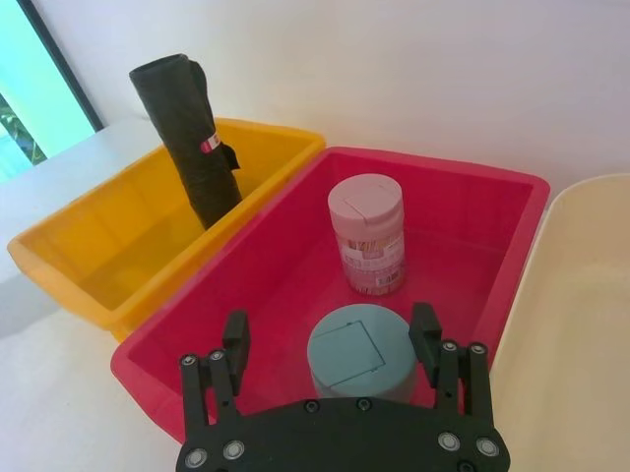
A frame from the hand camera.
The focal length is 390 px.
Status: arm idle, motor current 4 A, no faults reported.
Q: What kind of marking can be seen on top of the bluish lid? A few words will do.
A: thin straight lines forming a square-like outline
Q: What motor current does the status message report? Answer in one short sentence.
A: The reported motor current is 4 A.
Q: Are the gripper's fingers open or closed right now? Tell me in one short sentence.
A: The gripper is open, with its fingers spread apart.
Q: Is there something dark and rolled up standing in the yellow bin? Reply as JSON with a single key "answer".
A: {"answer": "yes"}
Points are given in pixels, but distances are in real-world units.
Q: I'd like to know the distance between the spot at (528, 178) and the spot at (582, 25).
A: 0.103 m.
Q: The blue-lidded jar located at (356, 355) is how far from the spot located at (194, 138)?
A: 0.239 m.
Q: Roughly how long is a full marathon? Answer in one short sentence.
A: A marathon is about 42.2 kilometres long.
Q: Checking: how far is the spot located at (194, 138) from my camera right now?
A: 0.324 m.
